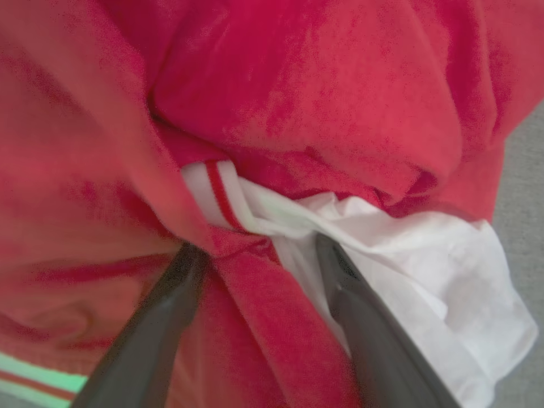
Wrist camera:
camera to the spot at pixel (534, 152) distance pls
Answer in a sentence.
From the lens, the spot at pixel (534, 152) is about 14.6 centimetres away.
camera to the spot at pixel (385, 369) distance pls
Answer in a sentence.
From the lens, the spot at pixel (385, 369) is about 6.2 centimetres away.
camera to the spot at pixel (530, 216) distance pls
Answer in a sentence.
From the lens, the spot at pixel (530, 216) is about 14.2 centimetres away.
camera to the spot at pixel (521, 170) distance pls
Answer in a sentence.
From the lens, the spot at pixel (521, 170) is about 14.4 centimetres away.
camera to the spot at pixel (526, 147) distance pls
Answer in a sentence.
From the lens, the spot at pixel (526, 147) is about 14.6 centimetres away.
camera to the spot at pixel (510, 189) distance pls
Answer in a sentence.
From the lens, the spot at pixel (510, 189) is about 14.2 centimetres away.
